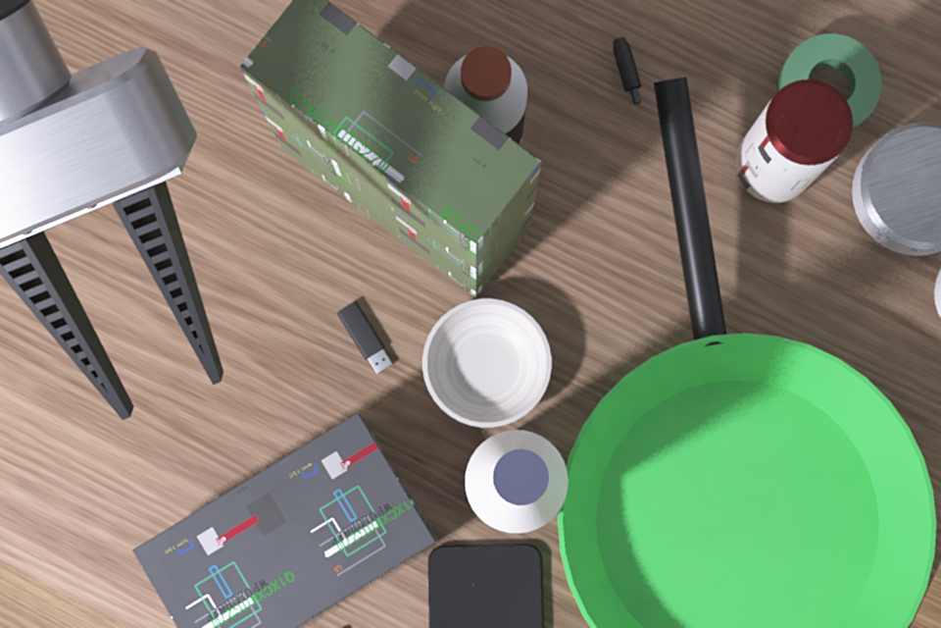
### Estimate the camera's range to the box at (x=393, y=141). I need it in centimetres. Reply in plain English.
Close to 98.0 cm.

### Looking at this photo, is point (x=108, y=136) or the bowl at (x=486, y=363) farther from where the picture was taken? Reply in plain English.
The bowl at (x=486, y=363) lies farther out.

### What's the camera's distance to the can at (x=794, y=140) in centimetres? Reply in plain English.
I'd estimate 107.1 cm.

